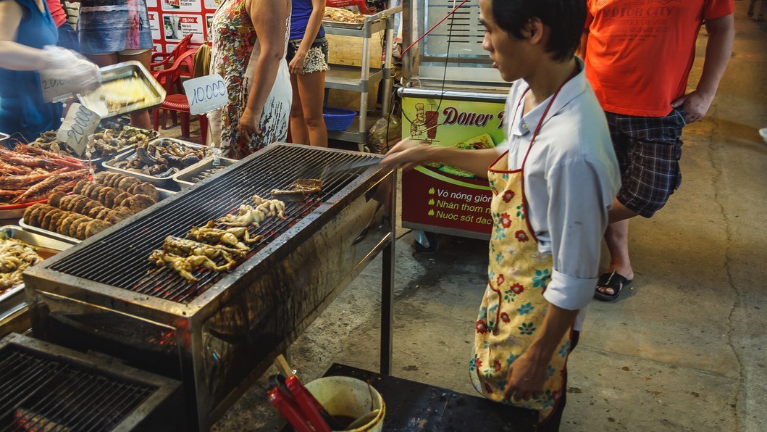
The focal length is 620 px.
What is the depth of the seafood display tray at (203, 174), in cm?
318.2
